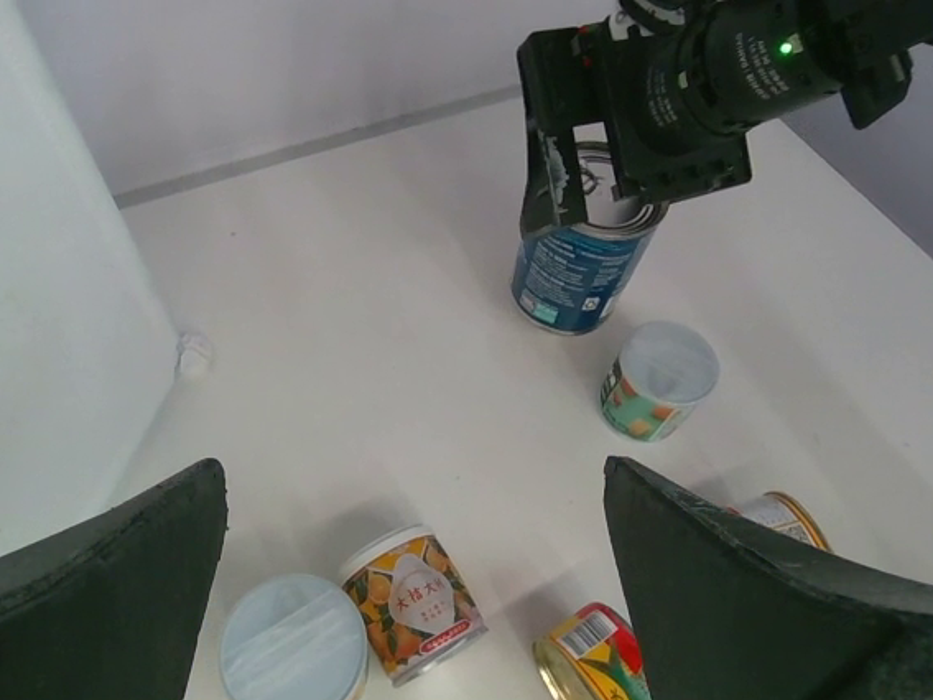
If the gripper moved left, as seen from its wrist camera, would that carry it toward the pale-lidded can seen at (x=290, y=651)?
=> yes
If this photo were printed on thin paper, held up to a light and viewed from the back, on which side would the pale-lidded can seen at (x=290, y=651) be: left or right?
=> right
